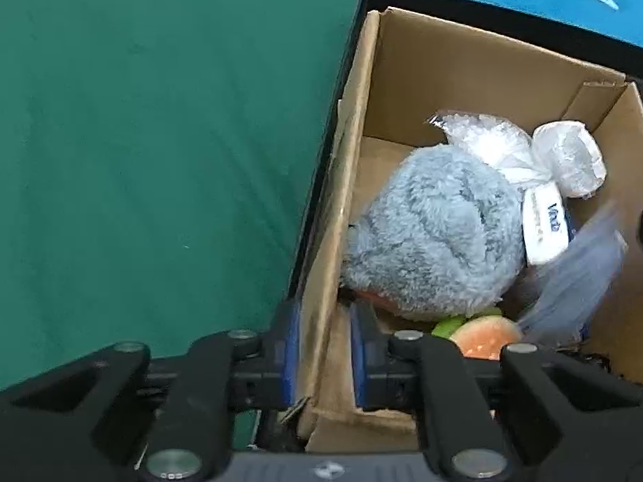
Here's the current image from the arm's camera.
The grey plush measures 3.0 inches across.
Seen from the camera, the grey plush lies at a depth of 8.7 inches.
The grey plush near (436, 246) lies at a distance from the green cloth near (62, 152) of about 10.3 inches.
